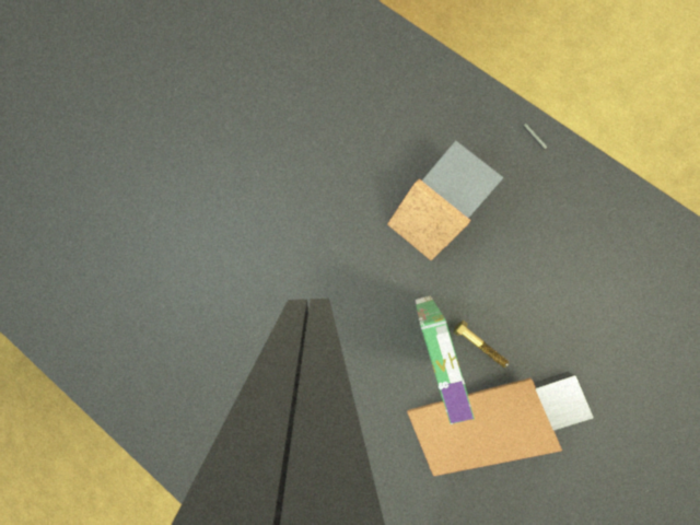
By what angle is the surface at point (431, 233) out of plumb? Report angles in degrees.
around 38°

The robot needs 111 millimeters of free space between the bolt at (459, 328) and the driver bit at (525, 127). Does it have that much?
yes

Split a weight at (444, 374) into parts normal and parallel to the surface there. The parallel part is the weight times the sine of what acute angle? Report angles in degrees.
around 0°

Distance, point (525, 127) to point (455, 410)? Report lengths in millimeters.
around 304 millimeters

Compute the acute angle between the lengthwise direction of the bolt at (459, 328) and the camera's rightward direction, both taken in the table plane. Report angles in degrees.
around 38°

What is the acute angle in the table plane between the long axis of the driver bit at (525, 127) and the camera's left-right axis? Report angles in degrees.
around 51°

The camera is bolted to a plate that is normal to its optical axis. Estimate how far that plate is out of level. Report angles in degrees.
around 9°

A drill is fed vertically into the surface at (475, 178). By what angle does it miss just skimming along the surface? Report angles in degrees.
around 90°

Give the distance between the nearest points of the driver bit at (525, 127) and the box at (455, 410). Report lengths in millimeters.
around 199 millimeters

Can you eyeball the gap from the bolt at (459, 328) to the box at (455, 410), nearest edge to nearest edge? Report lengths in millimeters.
around 12 millimeters

